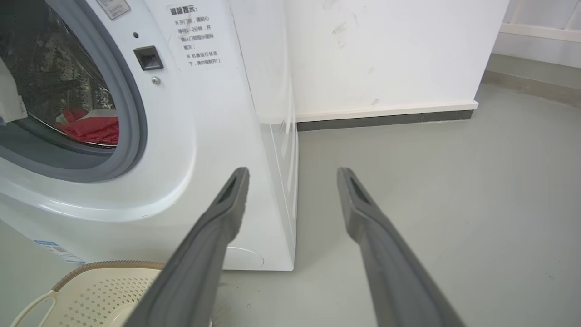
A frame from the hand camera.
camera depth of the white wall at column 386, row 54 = 29.4 in.
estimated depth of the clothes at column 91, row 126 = 16.2 in.
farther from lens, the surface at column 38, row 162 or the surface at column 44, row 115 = The surface at column 44, row 115.
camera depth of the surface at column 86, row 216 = 15.8 in.
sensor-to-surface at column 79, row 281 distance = 16.7 in.
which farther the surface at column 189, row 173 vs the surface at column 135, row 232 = The surface at column 135, row 232.
